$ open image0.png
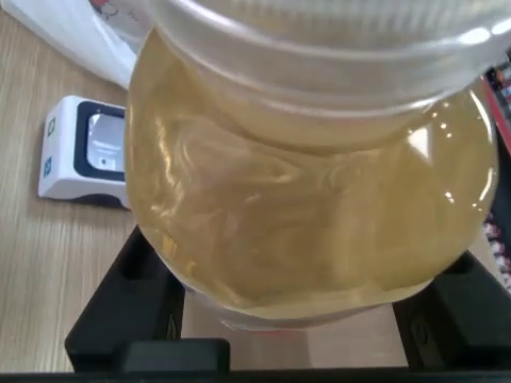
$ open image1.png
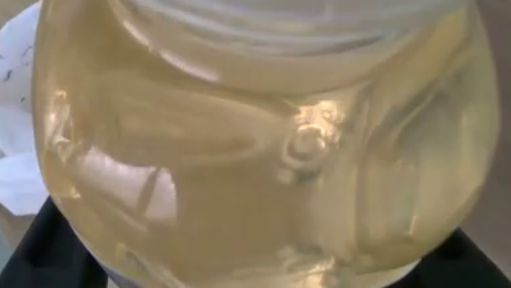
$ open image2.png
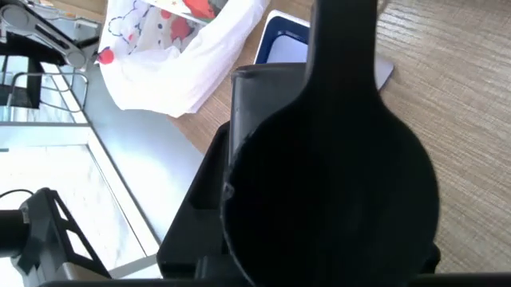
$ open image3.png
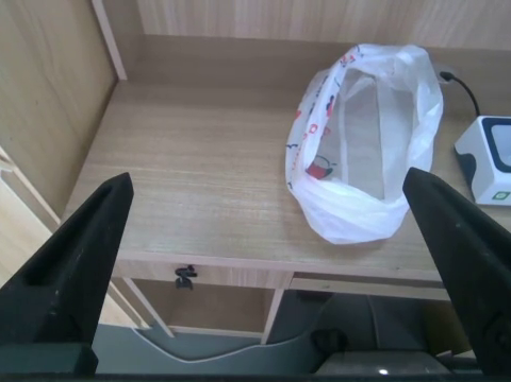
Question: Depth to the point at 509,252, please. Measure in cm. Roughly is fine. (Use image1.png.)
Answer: 33

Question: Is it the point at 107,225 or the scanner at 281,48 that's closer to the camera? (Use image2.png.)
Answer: scanner at 281,48

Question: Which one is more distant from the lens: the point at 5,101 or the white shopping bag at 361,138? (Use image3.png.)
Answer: white shopping bag at 361,138

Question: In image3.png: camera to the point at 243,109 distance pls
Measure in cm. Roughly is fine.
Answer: 58

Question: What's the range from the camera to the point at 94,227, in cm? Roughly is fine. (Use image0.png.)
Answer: 35

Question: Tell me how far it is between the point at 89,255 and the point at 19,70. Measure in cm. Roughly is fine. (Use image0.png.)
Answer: 21

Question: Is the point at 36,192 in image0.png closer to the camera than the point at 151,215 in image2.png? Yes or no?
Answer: yes

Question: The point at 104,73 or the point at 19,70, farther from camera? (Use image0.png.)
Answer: point at 104,73

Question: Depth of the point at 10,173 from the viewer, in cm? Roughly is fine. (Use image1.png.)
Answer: 33

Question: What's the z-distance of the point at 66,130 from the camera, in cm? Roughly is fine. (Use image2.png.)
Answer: 247

